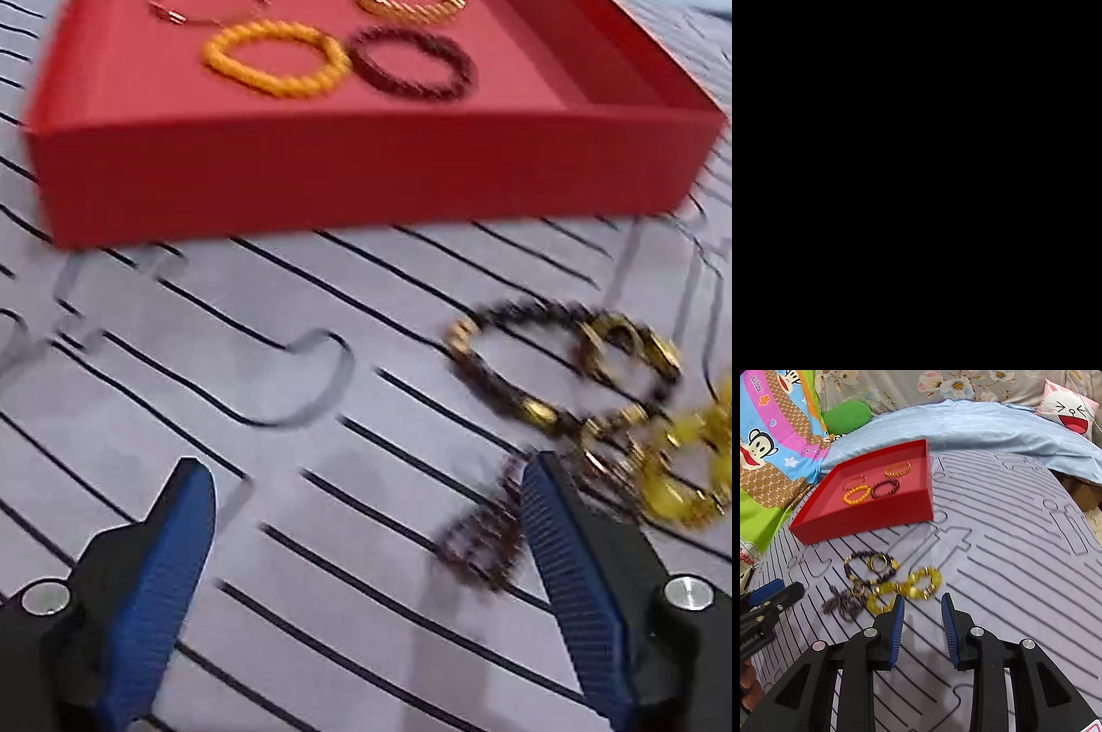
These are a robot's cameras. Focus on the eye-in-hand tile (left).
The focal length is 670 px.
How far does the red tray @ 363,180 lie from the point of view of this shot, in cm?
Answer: 19.9 cm
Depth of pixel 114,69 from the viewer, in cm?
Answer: 25.8 cm
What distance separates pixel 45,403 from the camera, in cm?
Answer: 16.8 cm
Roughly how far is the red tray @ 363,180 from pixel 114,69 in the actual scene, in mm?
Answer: 146 mm
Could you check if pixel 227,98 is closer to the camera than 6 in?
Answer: No
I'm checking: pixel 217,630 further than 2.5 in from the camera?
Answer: Yes
